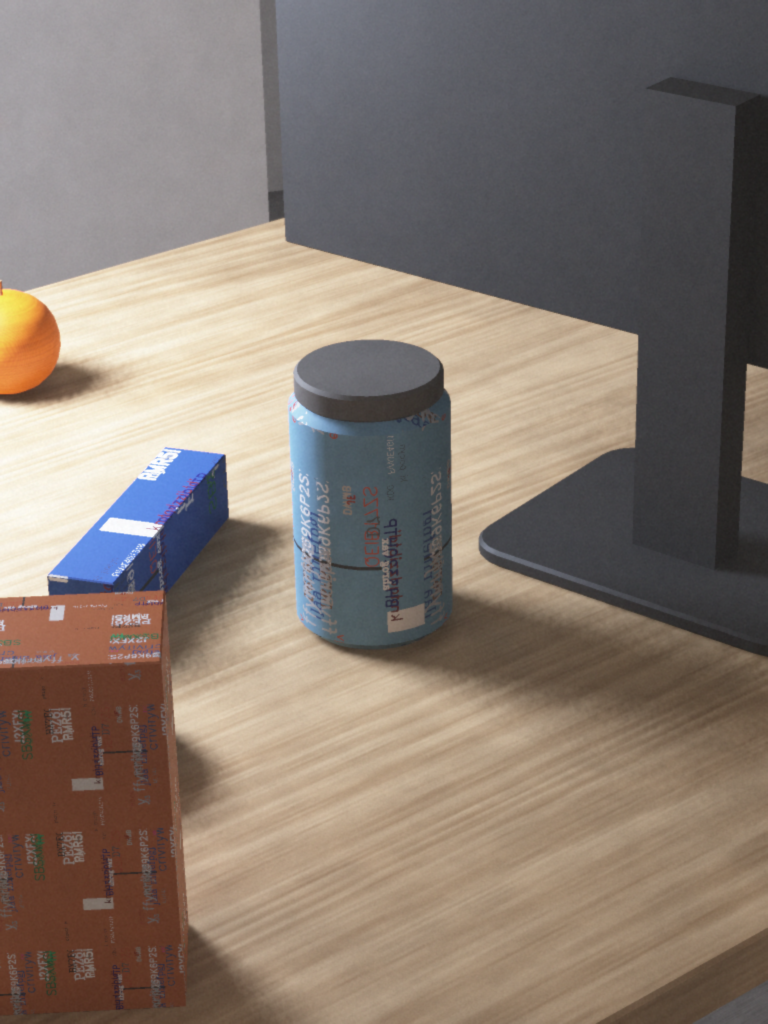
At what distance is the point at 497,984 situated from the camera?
106.2 cm

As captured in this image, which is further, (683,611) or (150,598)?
(683,611)

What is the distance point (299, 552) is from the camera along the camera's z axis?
1.319 meters

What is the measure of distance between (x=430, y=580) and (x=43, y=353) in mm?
415

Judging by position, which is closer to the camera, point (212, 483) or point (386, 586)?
point (386, 586)

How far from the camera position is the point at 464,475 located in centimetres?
151.4

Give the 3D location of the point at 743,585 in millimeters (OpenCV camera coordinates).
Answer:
(200, 41, 1359)

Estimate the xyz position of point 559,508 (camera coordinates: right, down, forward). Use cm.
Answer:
(10.4, -0.2, 144.8)

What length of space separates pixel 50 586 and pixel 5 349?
322 mm

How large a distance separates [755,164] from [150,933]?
531 millimetres

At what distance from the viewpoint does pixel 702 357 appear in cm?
132.6

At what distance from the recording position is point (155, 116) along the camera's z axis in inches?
128.36

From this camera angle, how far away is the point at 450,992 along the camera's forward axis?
3.469 feet

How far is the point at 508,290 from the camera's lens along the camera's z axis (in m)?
1.429

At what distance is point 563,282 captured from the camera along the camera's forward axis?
4.597 ft

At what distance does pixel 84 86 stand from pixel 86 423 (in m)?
1.666

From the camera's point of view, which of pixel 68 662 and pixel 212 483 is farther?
pixel 212 483
